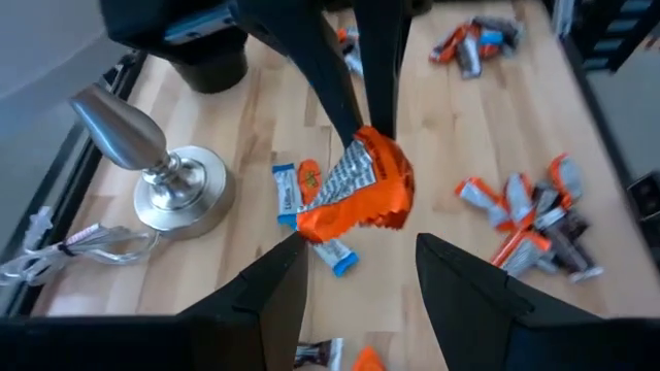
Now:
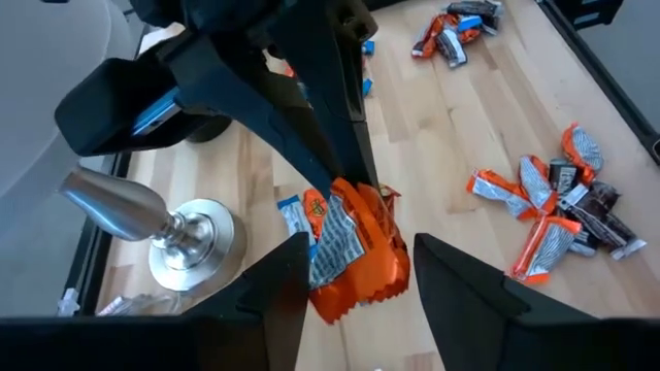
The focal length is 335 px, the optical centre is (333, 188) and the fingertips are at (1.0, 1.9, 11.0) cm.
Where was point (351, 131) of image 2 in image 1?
[390, 87]
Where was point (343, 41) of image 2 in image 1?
[404, 7]
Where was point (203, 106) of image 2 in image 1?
[256, 22]
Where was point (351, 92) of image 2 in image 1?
[398, 54]
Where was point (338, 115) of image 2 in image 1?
[386, 73]
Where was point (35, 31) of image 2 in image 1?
out of view
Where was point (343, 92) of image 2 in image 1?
[394, 51]
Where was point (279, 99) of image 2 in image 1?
[329, 44]
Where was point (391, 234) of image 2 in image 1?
[406, 172]
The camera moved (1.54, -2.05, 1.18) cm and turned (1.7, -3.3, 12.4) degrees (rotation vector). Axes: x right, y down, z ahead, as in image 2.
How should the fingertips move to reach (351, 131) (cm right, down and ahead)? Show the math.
Same point in image 1: (390, 87)
Lens distortion: small
Without the rotation = (390, 87) rotated by (-1.7, 3.3, -12.4) degrees = (387, 85)
Disparity in y = 85 − 131 = -46 px
Pixels from centre = 85 − 188 = -103 px
Depth = (focal length × move down − pixels from centre × move ahead) ÷ disparity = (335 × (-2.05) − (-103) × 1.18) ÷ (-46) = (-686.75 − (-121.54)) ÷ (-46) = -565.21 ÷ (-46) = 12.3 cm
Right of the camera = (x − centre x) × depth ÷ focal length = (351 − 333) × 12.3 ÷ 335 = 0.7 cm
Down from the camera = (y − centre y) × depth ÷ focal length = (131 − 188) × 12.3 ÷ 335 = -2.1 cm
Offset = (right, down, depth) − fingertips = (0.7, -2.1, 12.3) − (1.0, 1.9, 11.0) = (-0.3, -4.0, 1.3) cm
Is that point where the fingertips would close? no
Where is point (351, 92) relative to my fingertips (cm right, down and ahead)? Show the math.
Same point in image 1: (398, 54)
Lens distortion: small
Without the rotation = (398, 54) rotated by (-1.7, 3.3, -12.4) degrees = (388, 51)
Disparity in y = 51 − 92 = -41 px
Pixels from centre = 51 − 188 = -137 px
Depth = (focal length × move down − pixels from centre × move ahead) ÷ disparity = (335 × (-2.05) − (-137) × 1.18) ÷ (-41) = (-686.75 − (-161.66)) ÷ (-41) = -525.09 ÷ (-41) = 12.8 cm
Right of the camera = (x − centre x) × depth ÷ focal length = (351 − 333) × 12.8 ÷ 335 = 0.7 cm
Down from the camera = (y − centre y) × depth ÷ focal length = (92 − 188) × 12.8 ÷ 335 = -3.7 cm
Offset = (right, down, depth) − fingertips = (0.7, -3.7, 12.8) − (1.0, 1.9, 11.0) = (-0.3, -5.6, 1.8) cm
Is that point where the fingertips would close? no
